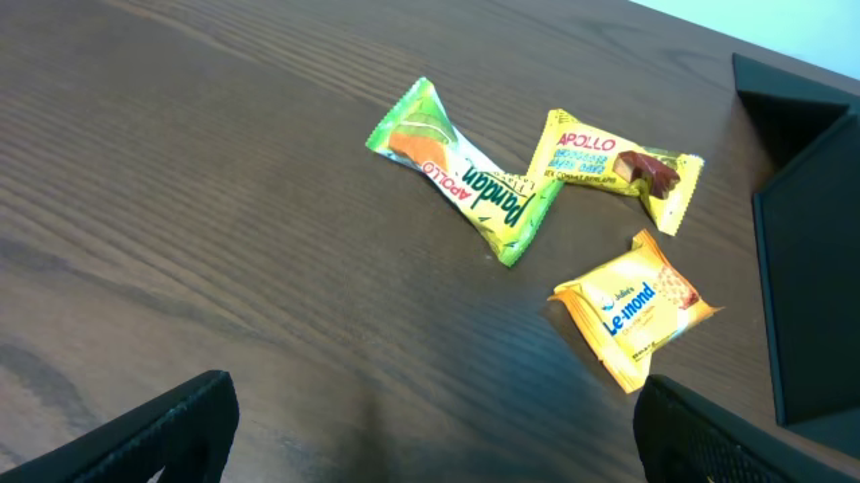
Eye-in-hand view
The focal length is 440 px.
Looking from the bottom of the picture upward, is the green packet at (503, 200) seen earlier than the yellow packet at (634, 303)?
Answer: no
A bar sliding in from the left side of the image would reach which one last, the yellow packet at (634, 303) or the green packet at (503, 200)?
Answer: the yellow packet
Does moving the yellow packet at (634, 303) a short way to the right in the image take it farther from the green packet at (503, 200)?
Answer: yes
